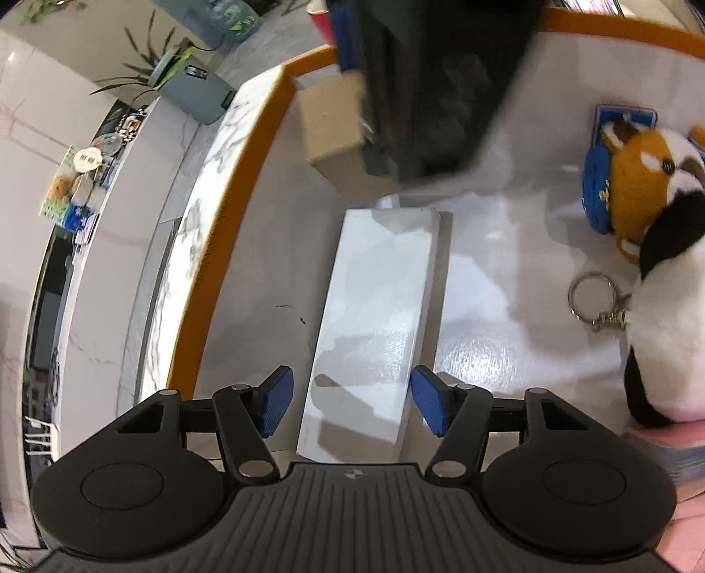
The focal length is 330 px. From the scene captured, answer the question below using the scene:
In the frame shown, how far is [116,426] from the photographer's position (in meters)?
0.065

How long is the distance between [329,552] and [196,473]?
0.108ft

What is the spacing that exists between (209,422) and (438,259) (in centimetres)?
14.3

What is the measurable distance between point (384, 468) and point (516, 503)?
28 mm

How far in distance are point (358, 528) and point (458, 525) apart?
0.68 inches

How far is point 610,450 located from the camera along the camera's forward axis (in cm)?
5.2

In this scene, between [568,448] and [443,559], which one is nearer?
[443,559]

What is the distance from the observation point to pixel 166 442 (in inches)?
2.42

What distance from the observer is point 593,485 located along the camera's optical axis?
0.044 m

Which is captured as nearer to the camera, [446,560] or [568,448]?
[446,560]

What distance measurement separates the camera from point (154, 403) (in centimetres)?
7.8

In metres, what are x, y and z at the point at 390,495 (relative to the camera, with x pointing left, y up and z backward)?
(-0.006, -0.038, -0.052)

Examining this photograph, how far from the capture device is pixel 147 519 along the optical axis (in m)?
0.038

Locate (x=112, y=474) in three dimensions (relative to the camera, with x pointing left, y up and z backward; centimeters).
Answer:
(5.2, -3.9, -4.6)

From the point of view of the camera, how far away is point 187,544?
3.6cm

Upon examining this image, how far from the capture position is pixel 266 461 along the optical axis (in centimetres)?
6.2

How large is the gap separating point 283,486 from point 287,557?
0.057 ft

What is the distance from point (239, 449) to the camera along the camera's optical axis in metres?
0.065

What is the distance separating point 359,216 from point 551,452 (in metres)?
0.178

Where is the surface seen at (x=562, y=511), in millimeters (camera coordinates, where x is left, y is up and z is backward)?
(-38, -40, -40)
